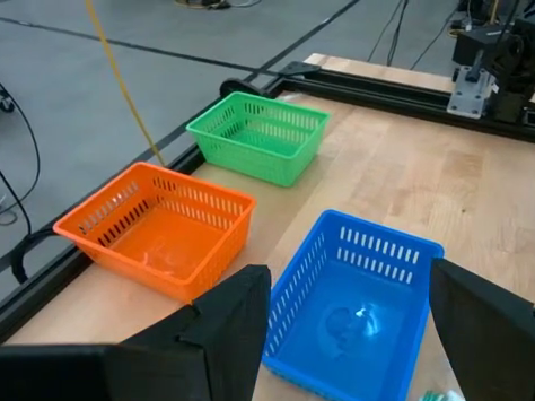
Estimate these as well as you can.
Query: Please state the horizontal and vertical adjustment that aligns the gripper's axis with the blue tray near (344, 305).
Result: 1.7 cm right; 14.1 cm down
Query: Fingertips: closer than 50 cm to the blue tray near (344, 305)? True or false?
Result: true
